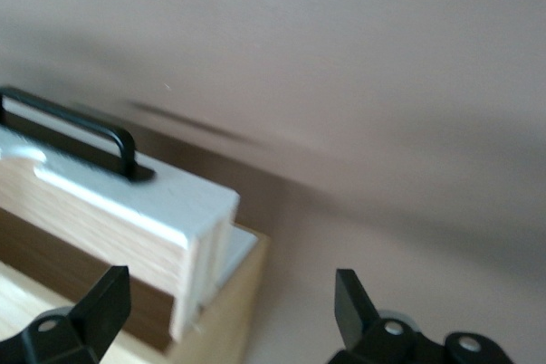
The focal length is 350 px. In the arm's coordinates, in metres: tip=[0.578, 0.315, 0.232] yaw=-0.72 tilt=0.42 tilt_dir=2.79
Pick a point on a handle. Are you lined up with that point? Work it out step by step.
Handle: at (120, 135)
Where the gripper would land: (329, 151)
Gap right in the image ≈ -0.129 m
Gap up in the image ≈ 0.042 m
Image right, in the arm's axes = (cos(yaw), sin(yaw)) = (cos(-0.72), sin(-0.72)) = (0.752, -0.659)
Image up, in the arm's axes = (-sin(yaw), cos(yaw)) = (0.659, 0.752)
Move = gap right · image right + gap up · image up = -0.129 · (0.752, -0.659) + 0.042 · (0.659, 0.752) = (-0.069, 0.117) m
Target = tip + move = (0.578, 0.315) + (-0.069, 0.117) = (0.509, 0.432) m
Distance to move = √((-0.069)² + 0.117²) = 0.136 m
Lined up (within 0.02 m)? 0.136 ≥ 0.02, so no
